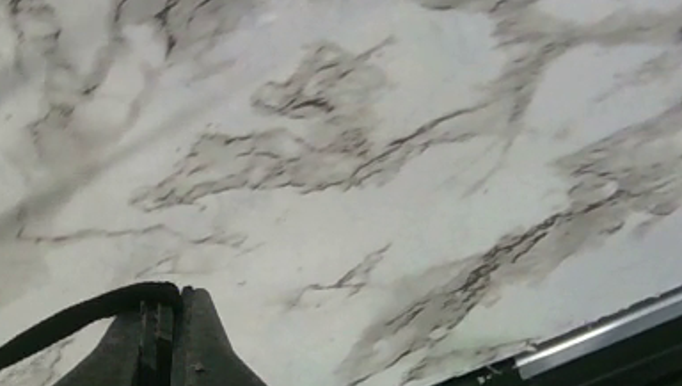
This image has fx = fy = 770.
distance camera the spot at pixel (432, 191)
a: 18.5 in
b: 39.5 in
c: 84.1 in
d: 8.7 in
Answer:
d
The spot at pixel (675, 271) or the spot at pixel (654, 68): which one is nearer the camera?
a: the spot at pixel (654, 68)
b: the spot at pixel (675, 271)
Answer:
a
Compare the depth of the spot at pixel (601, 226) and the spot at pixel (327, 38); which is closer to the camera?
a: the spot at pixel (327, 38)
b: the spot at pixel (601, 226)
Answer:
a
Please compute the straight-line distance between the spot at pixel (675, 271) and the spot at pixel (9, 273).
a: 4.1 in
b: 15.9 in
c: 8.1 in
Answer:
c
If you measured straight from the spot at pixel (601, 226) to the spot at pixel (654, 68) with a ruler, what would you get?
a: 0.9 in
b: 2.0 in
Answer:
b
Please determine how far apart the spot at pixel (434, 176) and the spot at pixel (327, 38) are.
a: 1.5 in
b: 1.1 in
c: 2.1 in
d: 3.0 in
Answer:
c
I'd like the distance from the camera to the spot at pixel (434, 176).
a: 8.6 in
b: 2.5 in
c: 4.6 in
Answer:
a
